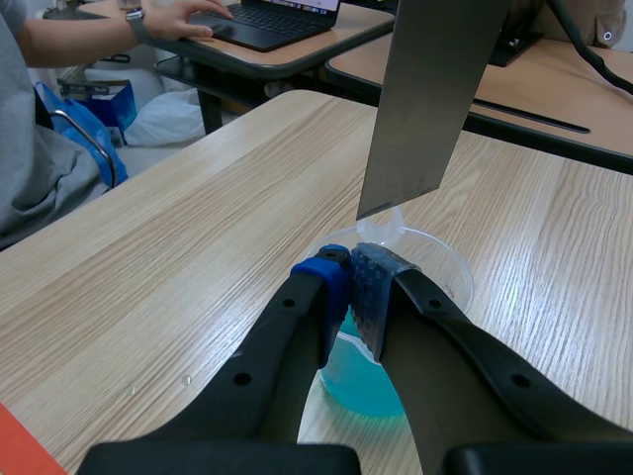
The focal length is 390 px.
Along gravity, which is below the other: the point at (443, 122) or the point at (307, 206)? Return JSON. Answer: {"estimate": "point at (307, 206)"}
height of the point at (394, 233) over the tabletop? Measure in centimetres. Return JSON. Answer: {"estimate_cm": 7.8}
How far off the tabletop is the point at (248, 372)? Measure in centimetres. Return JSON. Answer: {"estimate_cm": 17.8}
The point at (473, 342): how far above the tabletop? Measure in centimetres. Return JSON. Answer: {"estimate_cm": 17.6}
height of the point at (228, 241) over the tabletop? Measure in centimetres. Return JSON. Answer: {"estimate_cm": 0.0}
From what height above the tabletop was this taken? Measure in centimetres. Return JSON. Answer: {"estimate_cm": 24.1}
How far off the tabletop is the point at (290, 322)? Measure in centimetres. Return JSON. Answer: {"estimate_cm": 17.2}
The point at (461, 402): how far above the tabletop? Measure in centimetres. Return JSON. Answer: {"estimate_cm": 16.9}
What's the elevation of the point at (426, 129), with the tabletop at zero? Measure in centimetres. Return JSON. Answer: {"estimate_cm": 17.8}
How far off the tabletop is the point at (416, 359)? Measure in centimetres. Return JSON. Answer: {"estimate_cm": 16.1}
